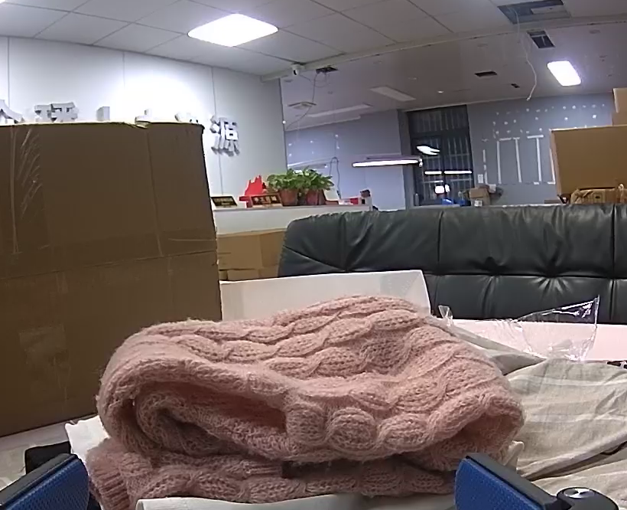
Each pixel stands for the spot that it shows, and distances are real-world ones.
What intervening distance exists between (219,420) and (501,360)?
265mm

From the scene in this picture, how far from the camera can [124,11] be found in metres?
3.827

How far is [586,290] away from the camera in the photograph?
4.737ft

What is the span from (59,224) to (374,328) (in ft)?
1.045

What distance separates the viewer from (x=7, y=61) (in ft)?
12.165

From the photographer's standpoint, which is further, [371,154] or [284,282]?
[371,154]

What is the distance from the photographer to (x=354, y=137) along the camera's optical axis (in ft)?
19.371

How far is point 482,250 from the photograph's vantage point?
1675 millimetres

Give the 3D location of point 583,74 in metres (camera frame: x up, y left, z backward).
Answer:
(1.960, -2.852, -5.345)

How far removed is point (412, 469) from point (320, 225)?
184.1 centimetres

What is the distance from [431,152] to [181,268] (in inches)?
217.78

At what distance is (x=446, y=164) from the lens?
226.48 inches

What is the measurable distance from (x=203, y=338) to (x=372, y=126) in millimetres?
5823

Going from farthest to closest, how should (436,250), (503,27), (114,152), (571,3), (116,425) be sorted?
(503,27) → (571,3) → (436,250) → (114,152) → (116,425)

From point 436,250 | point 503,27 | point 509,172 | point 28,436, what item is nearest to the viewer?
point 28,436

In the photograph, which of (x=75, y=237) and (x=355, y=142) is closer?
(x=75, y=237)

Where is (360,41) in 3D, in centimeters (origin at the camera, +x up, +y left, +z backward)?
(200.6, -45.5, -508.9)

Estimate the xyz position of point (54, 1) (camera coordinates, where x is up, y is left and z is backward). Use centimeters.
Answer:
(181.3, 174.2, -338.8)

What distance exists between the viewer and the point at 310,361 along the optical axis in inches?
11.47

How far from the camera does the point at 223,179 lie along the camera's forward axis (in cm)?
534.6

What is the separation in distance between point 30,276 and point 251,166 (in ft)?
17.251

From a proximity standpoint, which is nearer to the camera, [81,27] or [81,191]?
[81,191]

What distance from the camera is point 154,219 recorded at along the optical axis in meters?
0.547
